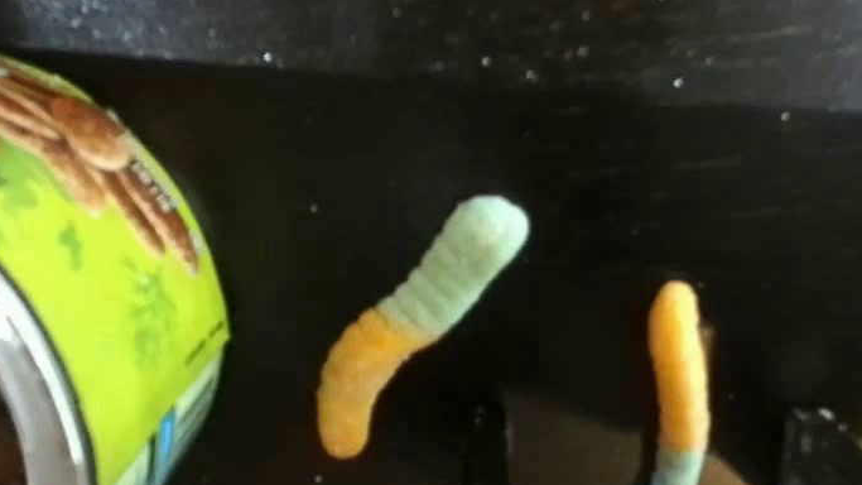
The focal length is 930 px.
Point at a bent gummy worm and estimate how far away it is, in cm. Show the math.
Position in the image: (481, 239)
Opposite edges: (319, 433), (504, 199)
Size in the image = √((504 - 319)² + (433 - 199)²) = 298 px
Physical size ≈ 5.0 cm
Distance from the camera = focal length · physical size / size in the image = 930 · 5.0 / 298 = 15.6 cm
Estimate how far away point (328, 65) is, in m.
0.144
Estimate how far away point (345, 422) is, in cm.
15.7
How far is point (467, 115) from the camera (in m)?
0.147
